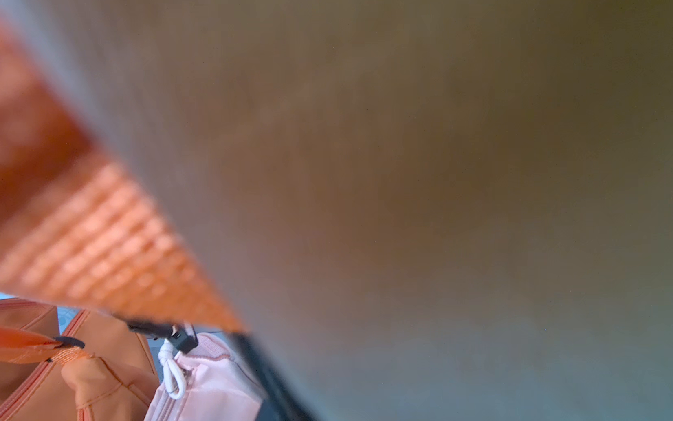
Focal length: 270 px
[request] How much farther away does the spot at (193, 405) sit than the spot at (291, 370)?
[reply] Approx. 138 mm.
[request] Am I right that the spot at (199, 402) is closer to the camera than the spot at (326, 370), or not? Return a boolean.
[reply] False
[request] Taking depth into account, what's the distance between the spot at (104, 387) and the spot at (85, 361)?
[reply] Approx. 24 mm.
